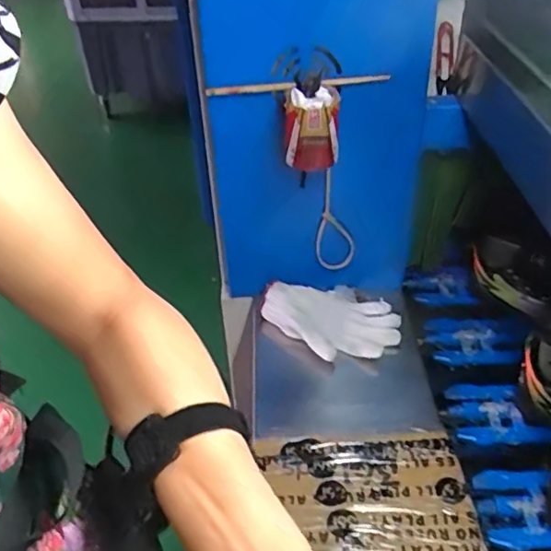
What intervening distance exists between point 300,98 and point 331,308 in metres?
0.315

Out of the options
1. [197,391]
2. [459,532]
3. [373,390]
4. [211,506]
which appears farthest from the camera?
[373,390]

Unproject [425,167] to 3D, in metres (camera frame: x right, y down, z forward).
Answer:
(0.199, -0.144, 0.794)

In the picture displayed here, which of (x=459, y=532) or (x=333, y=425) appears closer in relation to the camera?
(x=459, y=532)

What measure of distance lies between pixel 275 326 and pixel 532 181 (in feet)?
1.380

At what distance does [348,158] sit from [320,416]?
36.7 cm

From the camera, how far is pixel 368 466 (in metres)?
0.689

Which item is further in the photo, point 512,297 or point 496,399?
point 512,297

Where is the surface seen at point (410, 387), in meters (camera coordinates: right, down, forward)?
(0.185, 0.153, 0.815)

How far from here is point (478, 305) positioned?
95.2 cm

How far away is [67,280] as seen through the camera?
35.5 cm

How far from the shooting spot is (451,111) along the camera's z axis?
769 mm

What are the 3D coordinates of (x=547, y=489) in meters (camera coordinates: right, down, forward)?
(0.317, 0.249, 0.687)

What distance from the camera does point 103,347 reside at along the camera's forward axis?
0.388 meters

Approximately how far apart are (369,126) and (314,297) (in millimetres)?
259

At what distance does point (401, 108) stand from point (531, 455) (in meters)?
0.470

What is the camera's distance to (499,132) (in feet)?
2.115

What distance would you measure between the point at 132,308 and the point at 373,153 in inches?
20.37

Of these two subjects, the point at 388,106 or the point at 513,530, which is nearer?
the point at 513,530

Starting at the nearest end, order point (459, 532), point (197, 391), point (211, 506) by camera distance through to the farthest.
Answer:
point (211, 506) < point (197, 391) < point (459, 532)

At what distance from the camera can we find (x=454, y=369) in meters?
0.867

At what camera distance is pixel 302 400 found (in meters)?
0.847

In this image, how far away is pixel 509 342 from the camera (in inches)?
34.72
